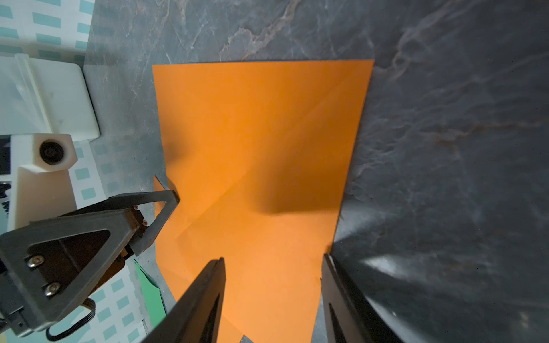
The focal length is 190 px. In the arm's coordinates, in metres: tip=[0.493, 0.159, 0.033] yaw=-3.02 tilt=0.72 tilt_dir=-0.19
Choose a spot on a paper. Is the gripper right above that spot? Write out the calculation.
Paper: pixel (261, 134)
Where the gripper would land: (295, 252)
Gap right in the picture ≈ -0.023 m
Gap up in the picture ≈ 0.061 m
Picture right, in the arm's axes = (cos(yaw), sin(yaw)) = (cos(-3.02), sin(-3.02)) = (-0.993, -0.121)
Picture up, in the arm's axes = (-sin(yaw), cos(yaw)) = (0.121, -0.993)
Move = gap right * picture right + gap up * picture up = -0.023 * (-0.993, -0.121) + 0.061 * (0.121, -0.993) = (0.030, -0.058) m
Target = tip + move = (0.493, 0.159) + (0.030, -0.058) = (0.523, 0.101) m
Length of the move = sqrt(0.030^2 + (-0.058)^2) = 0.065 m
Lined up (within 0.02 m)? 0.065 >= 0.02, so no
